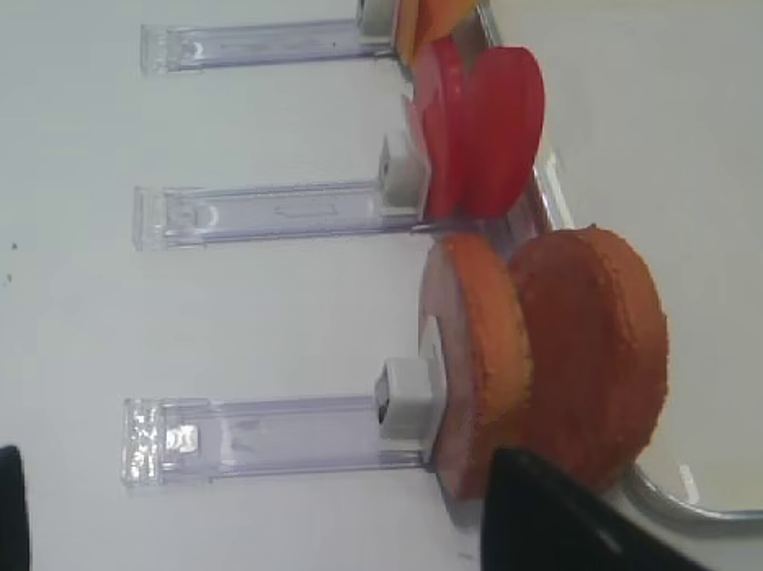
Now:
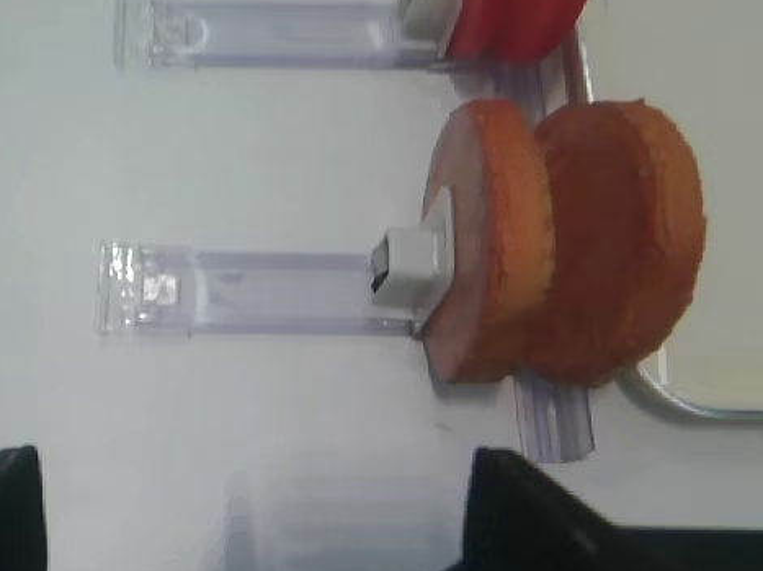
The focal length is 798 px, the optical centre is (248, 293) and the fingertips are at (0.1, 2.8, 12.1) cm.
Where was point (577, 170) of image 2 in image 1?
[547, 291]
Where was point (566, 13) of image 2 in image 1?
[521, 168]
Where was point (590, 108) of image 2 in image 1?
[549, 237]
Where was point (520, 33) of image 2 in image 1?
[484, 189]
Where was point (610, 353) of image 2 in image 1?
[604, 450]
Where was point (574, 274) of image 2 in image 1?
[558, 381]
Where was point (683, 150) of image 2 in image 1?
[634, 260]
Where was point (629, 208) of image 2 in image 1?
[595, 313]
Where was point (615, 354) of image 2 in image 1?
[609, 451]
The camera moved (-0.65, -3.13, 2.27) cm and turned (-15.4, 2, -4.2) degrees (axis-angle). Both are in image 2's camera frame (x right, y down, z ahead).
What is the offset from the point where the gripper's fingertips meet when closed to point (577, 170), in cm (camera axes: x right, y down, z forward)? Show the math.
Same point in image 1: (547, 291)
Lens distortion: small
Corrected for the turn = (547, 291) rotated by (15.4, -2, 4.2) degrees = (532, 95)
Disparity in y = 95 - 170 = -75 px
Pixels from centre = 95 - 293 = -198 px
Depth = (focal length * move down - pixels from centre * move ahead) / disparity = (798 * (-3.13) - (-198) * 2.27) / (-75) = (-2497.74 - (-449.46)) / (-75) = -2048.28 / (-75) = 27.3 cm
Right of the camera = (x - centre x) * depth / focal length = (577 - 248) * 27.3 / 798 = 11.3 cm
Down from the camera = (y - centre y) * depth / focal length = (170 - 293) * 27.3 / 798 = -4.2 cm
Offset = (right, down, depth) - fingertips = (11.3, -4.2, 27.3) - (0.1, 2.8, 12.1) = (11.2, -7.0, 15.2) cm
Between the fingers? no
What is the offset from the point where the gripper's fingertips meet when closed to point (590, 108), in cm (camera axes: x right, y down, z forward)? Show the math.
Same point in image 1: (549, 237)
Lens distortion: small
Corrected for the turn = (549, 237) rotated by (15.4, -2, 4.2) degrees = (544, 37)
Disparity in y = 37 - 108 = -71 px
Pixels from centre = 37 - 293 = -256 px
Depth = (focal length * move down - pixels from centre * move ahead) / disparity = (798 * (-3.13) - (-256) * 2.27) / (-71) = (-2497.74 - (-581.12)) / (-71) = -1916.62 / (-71) = 27.0 cm
Right of the camera = (x - centre x) * depth / focal length = (590 - 248) * 27.0 / 798 = 11.6 cm
Down from the camera = (y - centre y) * depth / focal length = (108 - 293) * 27.0 / 798 = -6.3 cm
Offset = (right, down, depth) - fingertips = (11.6, -6.3, 27.0) - (0.1, 2.8, 12.1) = (11.5, -9.1, 14.9) cm
Between the fingers? no
